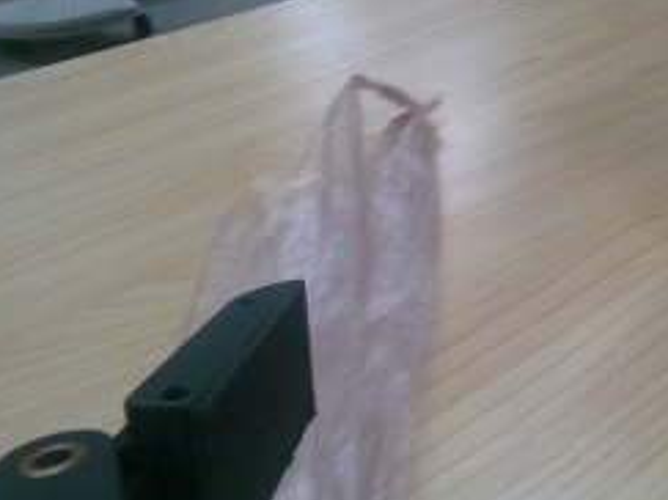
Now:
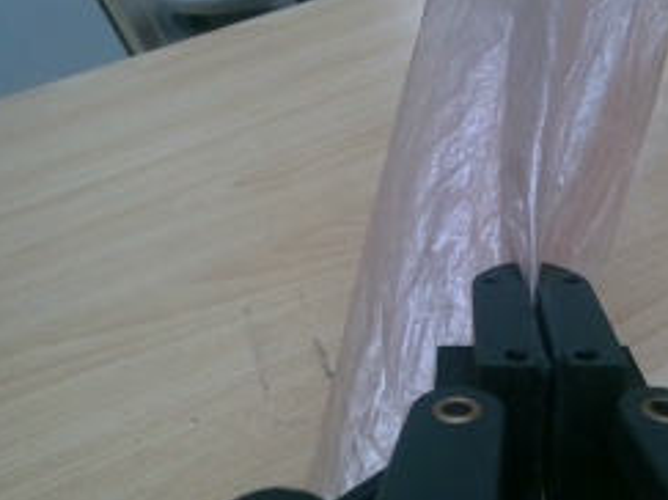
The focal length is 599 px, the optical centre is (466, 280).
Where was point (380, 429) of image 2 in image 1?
out of view
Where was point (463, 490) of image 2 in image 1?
on the gripper
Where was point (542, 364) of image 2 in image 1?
on the gripper
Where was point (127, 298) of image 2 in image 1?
out of view
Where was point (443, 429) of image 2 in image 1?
on the gripper
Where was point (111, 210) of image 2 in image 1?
out of view
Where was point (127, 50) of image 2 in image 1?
out of view
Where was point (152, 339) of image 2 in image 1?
out of view
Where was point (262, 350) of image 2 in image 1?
out of view
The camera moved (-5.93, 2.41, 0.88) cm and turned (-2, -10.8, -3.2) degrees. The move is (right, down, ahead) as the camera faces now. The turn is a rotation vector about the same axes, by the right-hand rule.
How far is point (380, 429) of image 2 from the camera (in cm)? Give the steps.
In image 1: out of view, so can't triangulate
Depth by eye ≈ 14.1 cm
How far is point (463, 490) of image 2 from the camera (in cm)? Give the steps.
In image 1: it moves with the camera, so can't triangulate
Depth by eye ≈ 5.8 cm
